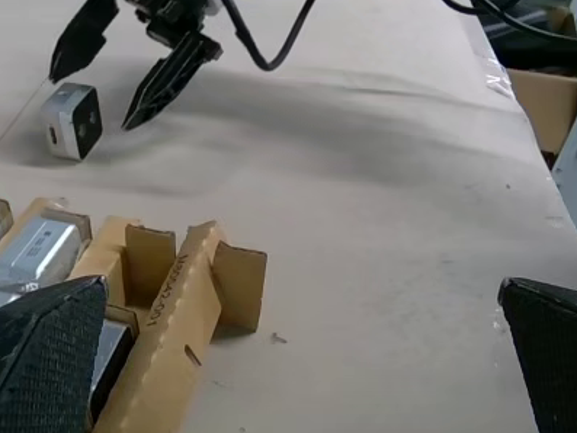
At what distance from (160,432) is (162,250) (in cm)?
8.9

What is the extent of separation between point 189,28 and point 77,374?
326 millimetres

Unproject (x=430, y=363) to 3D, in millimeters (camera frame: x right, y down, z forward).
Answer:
(67, 70, 271)

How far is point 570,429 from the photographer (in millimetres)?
82

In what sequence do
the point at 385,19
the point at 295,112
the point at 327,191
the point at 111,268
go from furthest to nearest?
the point at 385,19, the point at 295,112, the point at 327,191, the point at 111,268

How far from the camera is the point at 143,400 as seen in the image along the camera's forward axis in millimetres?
201

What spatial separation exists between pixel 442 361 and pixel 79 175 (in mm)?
245

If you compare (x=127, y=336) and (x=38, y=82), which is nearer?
(x=127, y=336)

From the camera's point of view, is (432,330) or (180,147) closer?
(432,330)

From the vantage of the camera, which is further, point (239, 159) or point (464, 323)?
point (239, 159)

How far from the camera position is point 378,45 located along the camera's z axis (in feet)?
1.765

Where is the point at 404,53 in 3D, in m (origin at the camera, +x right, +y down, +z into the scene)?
(0.104, -0.147, 0.533)

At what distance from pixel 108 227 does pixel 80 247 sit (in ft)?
0.065

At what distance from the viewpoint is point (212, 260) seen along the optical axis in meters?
0.262

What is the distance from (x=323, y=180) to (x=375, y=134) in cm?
7.3

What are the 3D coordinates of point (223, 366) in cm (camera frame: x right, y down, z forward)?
(-3.0, 7.0, 26.2)

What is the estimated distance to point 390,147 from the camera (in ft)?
1.353

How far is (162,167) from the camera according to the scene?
37.5 cm

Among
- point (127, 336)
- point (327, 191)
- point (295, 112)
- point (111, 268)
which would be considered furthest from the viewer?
point (295, 112)

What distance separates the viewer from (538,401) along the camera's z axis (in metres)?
0.092

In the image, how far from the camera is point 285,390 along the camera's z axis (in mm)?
254

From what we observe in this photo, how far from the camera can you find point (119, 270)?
0.263 meters

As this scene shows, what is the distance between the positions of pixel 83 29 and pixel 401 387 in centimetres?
30.3
